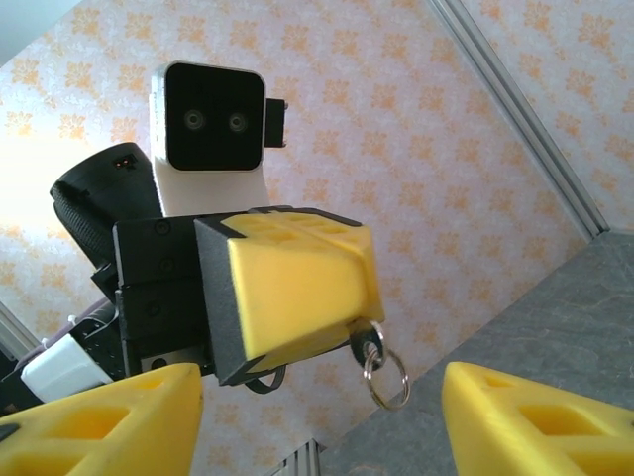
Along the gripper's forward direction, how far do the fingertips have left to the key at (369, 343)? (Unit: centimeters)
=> 1.1
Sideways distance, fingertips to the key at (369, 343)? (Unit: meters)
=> 0.012 right
